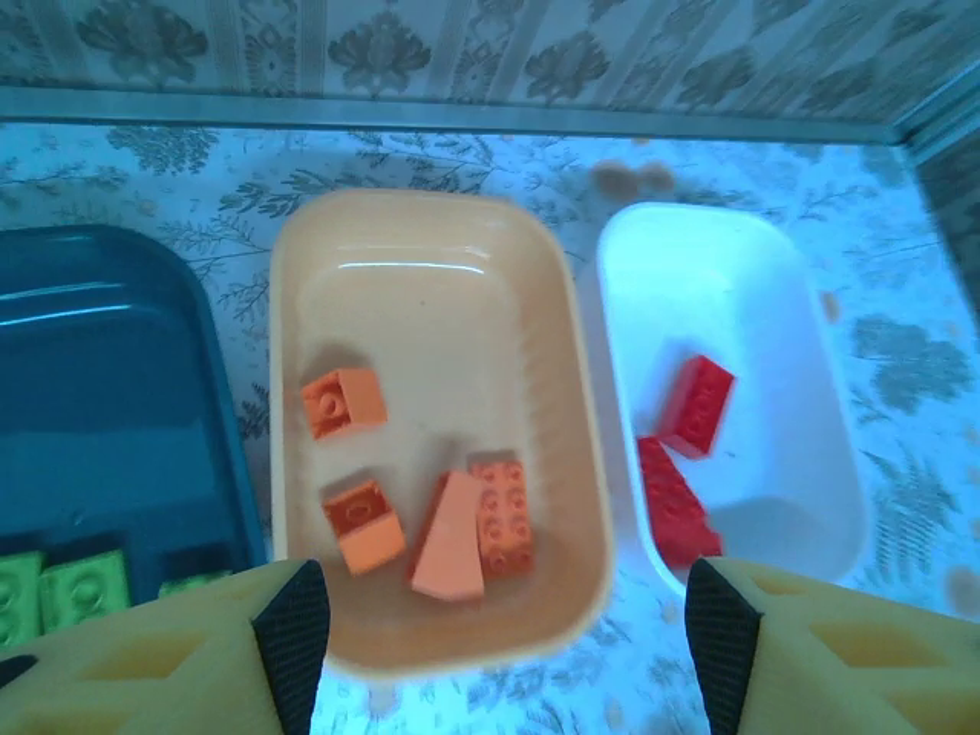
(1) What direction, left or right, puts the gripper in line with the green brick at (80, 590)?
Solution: left
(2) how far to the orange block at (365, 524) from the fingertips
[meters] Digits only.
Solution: 0.222
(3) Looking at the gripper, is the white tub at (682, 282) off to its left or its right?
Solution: right
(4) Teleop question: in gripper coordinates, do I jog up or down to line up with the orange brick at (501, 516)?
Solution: down
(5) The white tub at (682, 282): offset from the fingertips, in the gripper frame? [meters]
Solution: right 0.136, down 0.064 and forward 0.357
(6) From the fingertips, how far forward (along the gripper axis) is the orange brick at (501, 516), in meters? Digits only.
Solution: 0.201
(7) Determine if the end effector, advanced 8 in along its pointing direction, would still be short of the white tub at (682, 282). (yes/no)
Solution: yes
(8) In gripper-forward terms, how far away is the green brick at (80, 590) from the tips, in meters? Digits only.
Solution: 0.131
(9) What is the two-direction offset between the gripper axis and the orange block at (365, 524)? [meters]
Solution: left 0.068 and down 0.130
